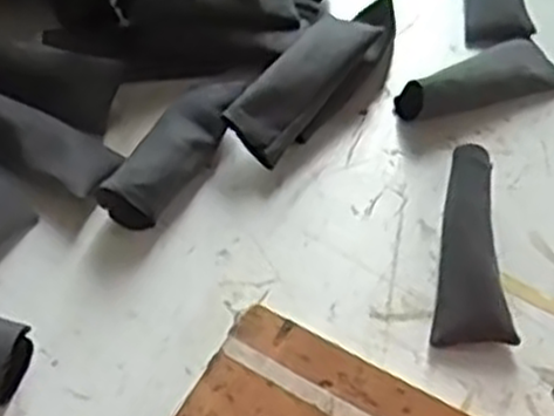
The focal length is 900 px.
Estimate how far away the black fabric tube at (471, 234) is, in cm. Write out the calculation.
Endpoints: (468, 143), (476, 345)
Actual size ≈ 10.4 cm
Size in the image = √((476 - 468)² + (345 - 143)²) = 202 px
Distance from the camera = focal length · actual size / size in the image = 900 · 10.4 / 202 = 46.3 cm
